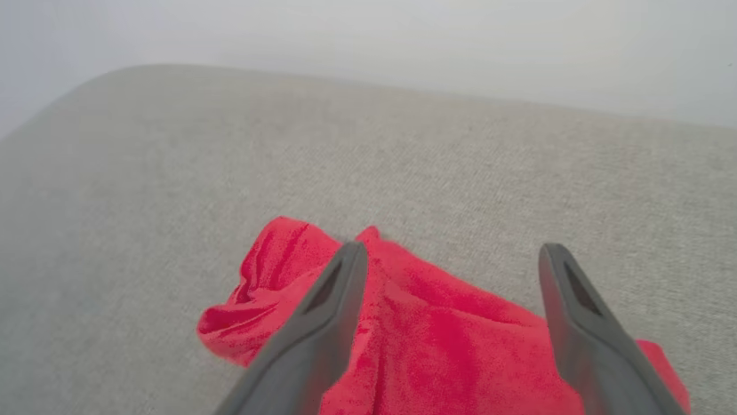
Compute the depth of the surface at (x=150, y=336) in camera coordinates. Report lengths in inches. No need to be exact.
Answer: Seen from the camera, the surface at (x=150, y=336) lies at a depth of 11in.
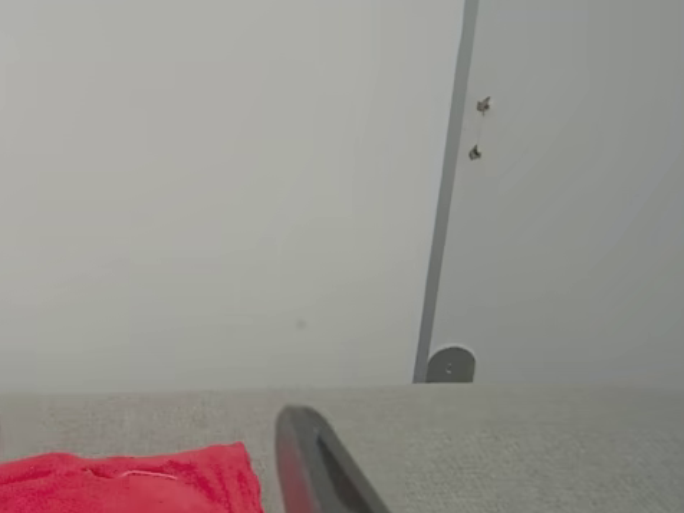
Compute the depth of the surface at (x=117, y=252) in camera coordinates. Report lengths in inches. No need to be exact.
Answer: Seen from the camera, the surface at (x=117, y=252) lies at a depth of 22in.
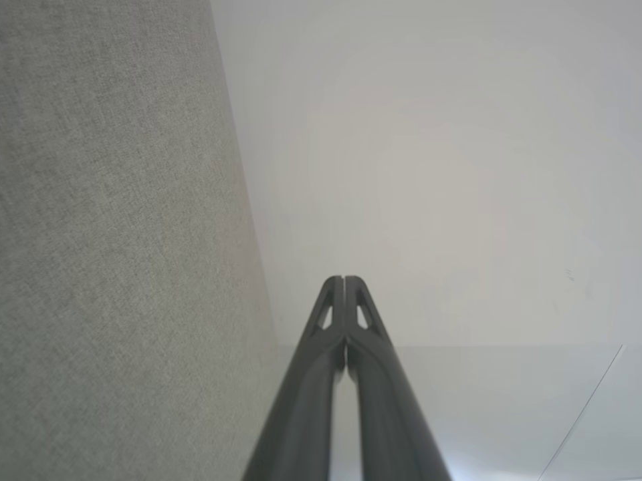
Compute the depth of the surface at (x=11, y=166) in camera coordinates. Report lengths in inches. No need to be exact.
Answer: Seen from the camera, the surface at (x=11, y=166) lies at a depth of 5in.
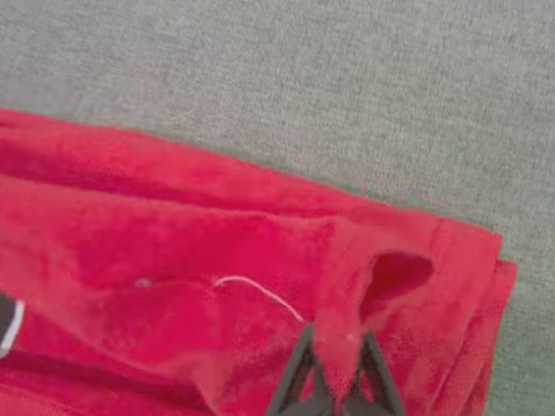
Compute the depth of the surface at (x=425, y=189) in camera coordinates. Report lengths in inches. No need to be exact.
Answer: Seen from the camera, the surface at (x=425, y=189) lies at a depth of 6in.
